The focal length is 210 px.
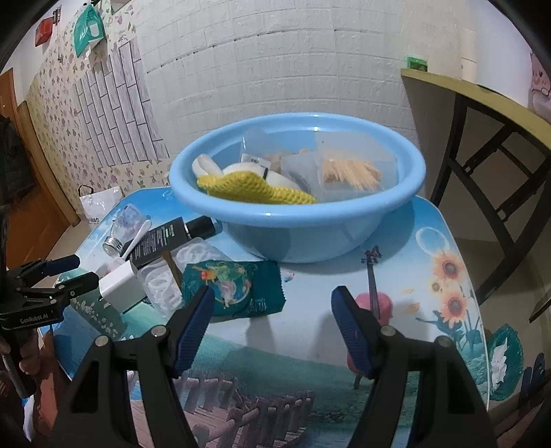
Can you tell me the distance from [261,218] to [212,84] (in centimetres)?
68.8

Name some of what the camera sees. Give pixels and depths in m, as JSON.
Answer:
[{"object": "basin", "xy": [295, 220], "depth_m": 0.107}]

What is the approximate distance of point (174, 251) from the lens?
19.2 centimetres

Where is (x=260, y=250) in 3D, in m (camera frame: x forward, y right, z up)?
(0.184, -0.011, -0.015)

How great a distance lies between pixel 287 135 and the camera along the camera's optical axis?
0.963 ft

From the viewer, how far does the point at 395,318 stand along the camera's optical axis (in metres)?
0.146

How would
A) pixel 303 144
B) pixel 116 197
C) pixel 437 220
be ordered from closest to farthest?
pixel 437 220
pixel 303 144
pixel 116 197

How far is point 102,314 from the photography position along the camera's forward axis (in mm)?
170

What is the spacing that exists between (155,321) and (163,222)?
160 mm

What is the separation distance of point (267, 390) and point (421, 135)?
76.2 centimetres

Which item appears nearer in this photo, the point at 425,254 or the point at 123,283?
the point at 123,283

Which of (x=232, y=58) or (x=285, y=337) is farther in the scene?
(x=232, y=58)

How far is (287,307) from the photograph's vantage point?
170 millimetres

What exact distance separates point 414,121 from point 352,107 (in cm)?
21.3

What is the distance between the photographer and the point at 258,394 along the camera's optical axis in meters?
0.118

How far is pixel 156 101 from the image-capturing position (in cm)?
61.7

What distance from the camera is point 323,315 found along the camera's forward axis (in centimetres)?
16.0

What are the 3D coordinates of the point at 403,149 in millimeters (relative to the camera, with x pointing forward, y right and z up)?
(177, 135, 87)
